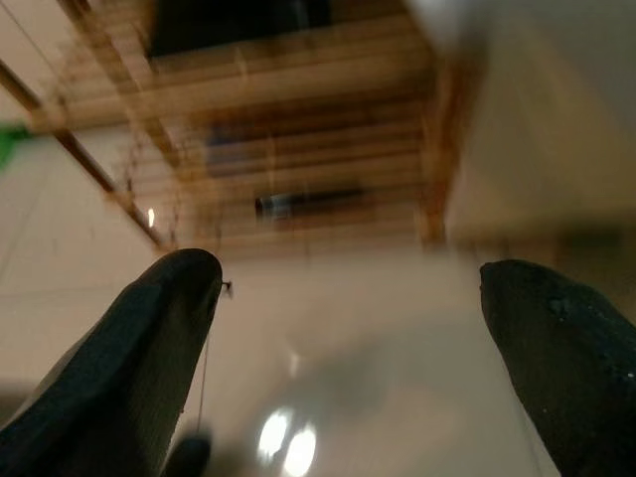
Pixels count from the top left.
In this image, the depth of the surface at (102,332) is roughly 65 mm.
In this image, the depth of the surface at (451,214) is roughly 754 mm.
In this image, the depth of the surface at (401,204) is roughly 849 mm.
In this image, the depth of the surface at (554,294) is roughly 74 mm.
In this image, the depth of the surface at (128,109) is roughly 531 mm.
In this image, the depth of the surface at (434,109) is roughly 554 mm.
